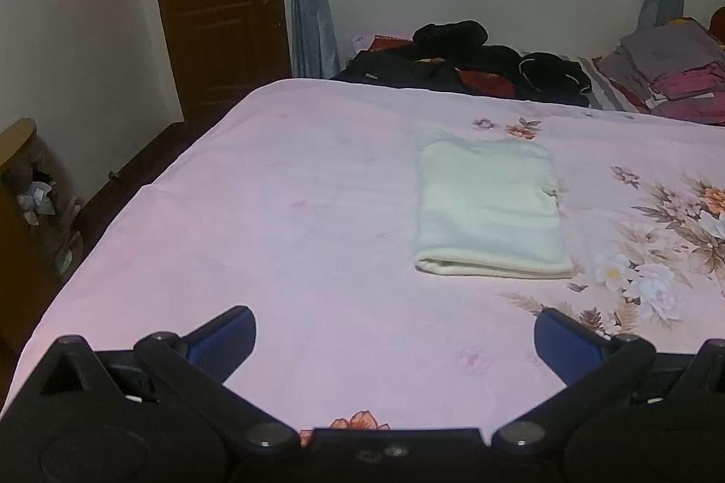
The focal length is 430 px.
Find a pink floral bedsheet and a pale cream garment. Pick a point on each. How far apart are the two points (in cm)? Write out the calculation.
Pink floral bedsheet: at (304, 221), depth ≈ 53.4 cm
Pale cream garment: at (492, 204), depth ≈ 51.0 cm
Gap in the image plane ≈ 23.3 cm
Depth gap = 53.4 − 51.0 = 2.4 cm
Total distance = √(gap in the image plane² + depth gap²) = √(23.3² + 2.4²) = 23.4 cm
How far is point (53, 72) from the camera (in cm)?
157.0
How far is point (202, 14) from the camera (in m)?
2.179
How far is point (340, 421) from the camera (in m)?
0.307
